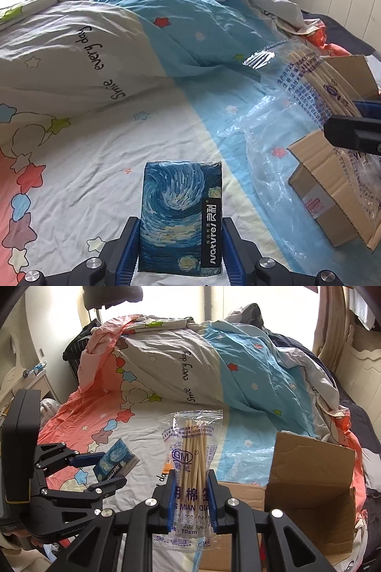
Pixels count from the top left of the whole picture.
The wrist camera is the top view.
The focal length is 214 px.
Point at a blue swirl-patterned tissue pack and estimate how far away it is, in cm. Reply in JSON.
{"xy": [182, 216], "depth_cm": 11.0}
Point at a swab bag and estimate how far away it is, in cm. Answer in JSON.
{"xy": [309, 83], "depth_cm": 9.8}
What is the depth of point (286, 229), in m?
0.302
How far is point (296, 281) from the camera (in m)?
0.068
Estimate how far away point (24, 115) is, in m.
0.391
